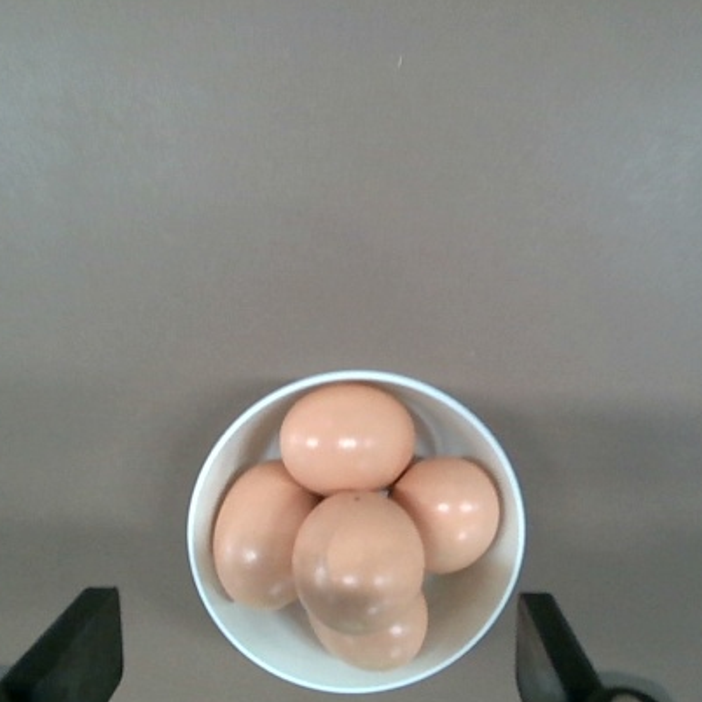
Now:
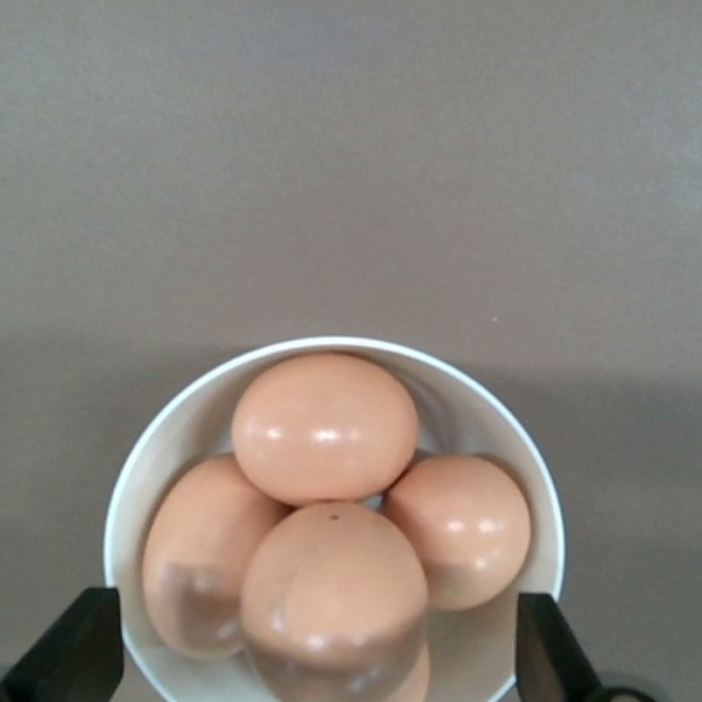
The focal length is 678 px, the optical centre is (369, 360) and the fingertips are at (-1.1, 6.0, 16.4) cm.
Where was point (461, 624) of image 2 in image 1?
[452, 588]
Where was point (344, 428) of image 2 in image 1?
[361, 438]
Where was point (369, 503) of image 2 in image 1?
[380, 492]
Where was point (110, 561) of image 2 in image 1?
[192, 540]
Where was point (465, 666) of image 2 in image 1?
[455, 620]
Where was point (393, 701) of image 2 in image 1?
[401, 638]
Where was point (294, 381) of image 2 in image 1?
[323, 404]
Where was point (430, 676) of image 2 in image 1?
[428, 623]
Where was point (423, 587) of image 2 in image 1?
[421, 553]
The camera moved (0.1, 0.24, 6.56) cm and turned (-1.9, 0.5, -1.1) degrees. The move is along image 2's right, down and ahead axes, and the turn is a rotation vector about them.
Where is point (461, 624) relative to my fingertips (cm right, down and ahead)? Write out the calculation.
Match in image 1: (452, 588)
Lens distortion: small
With the camera's turn undone = (452, 588) rotated by (1.9, -0.5, 1.1) degrees = (441, 564)
Disparity in y = 564 - 624 = -60 px
Pixels from centre = 564 - 360 = 204 px
Depth = (focal length * move down - pixels from centre * move ahead) / disparity = (678 * 0.24 - 204 * 6.56) / (-60) = (162.72 - 1338.24) / (-60) = -1175.52 / (-60) = 19.6 cm
Right of the camera = (x - centre x) * depth / focal length = (461 - 369) * 19.6 / 678 = 2.7 cm
Down from the camera = (y - centre y) * depth / focal length = (624 - 360) * 19.6 / 678 = 7.6 cm
Offset = (right, down, depth) - fingertips = (2.7, 7.6, 19.6) - (-1.1, 6.0, 16.4) = (3.8, 1.6, 3.2) cm
If I closed now, would that point be between the fingertips? no
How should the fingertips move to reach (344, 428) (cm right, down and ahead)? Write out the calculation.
Match in image 1: (361, 438)
Lens distortion: small, but the point shifts too little to triangulate reliably
Estimated depth: about 16.9 cm
Right of the camera = (x - centre x) * depth / focal length = (344 - 369) * 16.9 / 678 = -0.6 cm
Down from the camera = (y - centre y) * depth / focal length = (428 - 360) * 16.9 / 678 = 1.7 cm
Offset = (right, down, depth) - fingertips = (-0.6, 1.7, 16.9) - (-1.1, 6.0, 16.4) = (0.5, -4.3, 0.5) cm
If I closed now, would that point be between the fingertips? no
